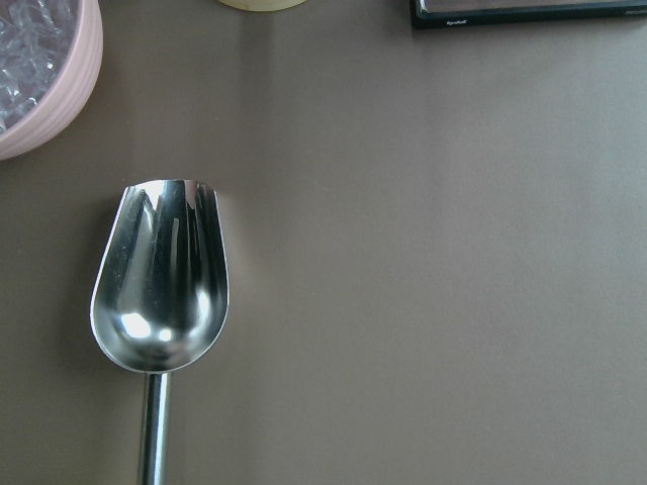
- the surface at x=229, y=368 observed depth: 37 centimetres
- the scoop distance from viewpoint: 35 centimetres
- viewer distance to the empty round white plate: no empty round white plate visible
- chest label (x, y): not in view
